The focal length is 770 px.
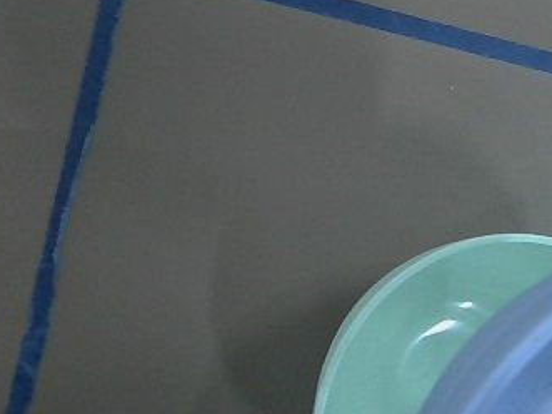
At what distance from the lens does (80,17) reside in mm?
327

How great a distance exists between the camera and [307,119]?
1.119ft

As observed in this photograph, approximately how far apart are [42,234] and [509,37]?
0.735 feet

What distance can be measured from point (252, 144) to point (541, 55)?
0.140m

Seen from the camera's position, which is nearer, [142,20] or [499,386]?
[499,386]

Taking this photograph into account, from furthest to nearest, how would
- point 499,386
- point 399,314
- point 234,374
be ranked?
point 234,374
point 399,314
point 499,386

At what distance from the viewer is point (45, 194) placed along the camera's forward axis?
1.087ft

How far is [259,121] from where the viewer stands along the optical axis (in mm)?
339

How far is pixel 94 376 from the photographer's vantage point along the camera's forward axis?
0.341 meters

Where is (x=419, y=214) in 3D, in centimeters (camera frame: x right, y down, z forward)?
(6.6, 0.3, 35.1)

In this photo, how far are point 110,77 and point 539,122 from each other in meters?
0.194

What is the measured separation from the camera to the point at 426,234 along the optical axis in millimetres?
352

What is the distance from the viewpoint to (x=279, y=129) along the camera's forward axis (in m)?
0.340

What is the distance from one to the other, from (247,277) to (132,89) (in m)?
0.095

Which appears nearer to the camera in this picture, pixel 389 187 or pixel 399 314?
pixel 399 314

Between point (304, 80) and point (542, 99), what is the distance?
113mm

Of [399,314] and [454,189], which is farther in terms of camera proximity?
[454,189]

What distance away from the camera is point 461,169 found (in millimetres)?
351

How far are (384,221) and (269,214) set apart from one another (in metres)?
0.052

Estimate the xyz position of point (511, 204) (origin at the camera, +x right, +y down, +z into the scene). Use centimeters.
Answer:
(11.0, -0.1, 35.5)

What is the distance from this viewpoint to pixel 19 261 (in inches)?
13.10

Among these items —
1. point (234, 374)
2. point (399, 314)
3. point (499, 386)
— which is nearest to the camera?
point (499, 386)

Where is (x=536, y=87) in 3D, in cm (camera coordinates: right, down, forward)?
(12.1, -5.5, 35.2)
